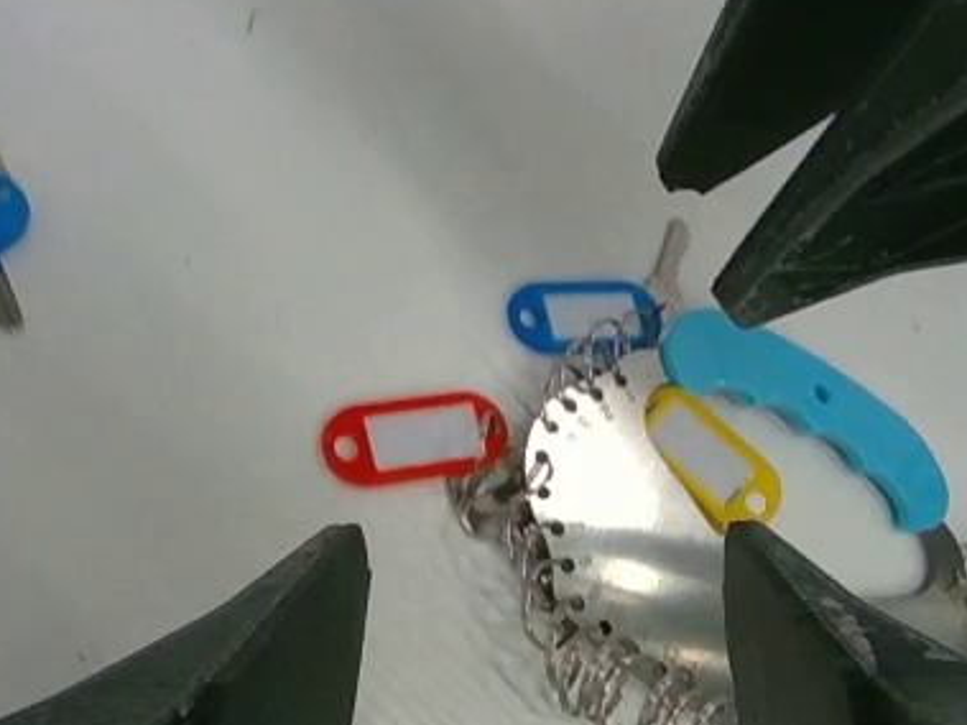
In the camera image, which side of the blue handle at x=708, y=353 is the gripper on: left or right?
left
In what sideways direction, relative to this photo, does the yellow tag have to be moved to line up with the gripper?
left
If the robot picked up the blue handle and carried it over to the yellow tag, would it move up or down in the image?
down
